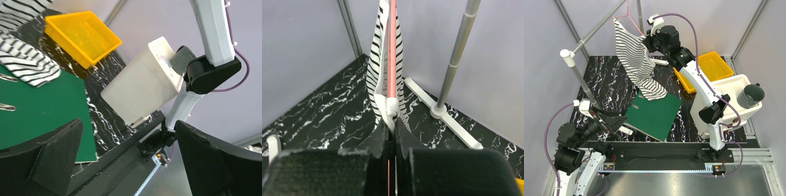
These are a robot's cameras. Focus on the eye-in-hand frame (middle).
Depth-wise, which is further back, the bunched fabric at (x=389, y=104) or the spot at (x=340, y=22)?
The spot at (x=340, y=22)
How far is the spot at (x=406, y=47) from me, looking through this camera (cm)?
56.0 centimeters
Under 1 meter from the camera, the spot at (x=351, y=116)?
Yes
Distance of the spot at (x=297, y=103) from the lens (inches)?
25.9 inches
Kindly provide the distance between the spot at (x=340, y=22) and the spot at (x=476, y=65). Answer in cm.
53.3 centimeters
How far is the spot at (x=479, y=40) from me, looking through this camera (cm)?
37.4 centimeters
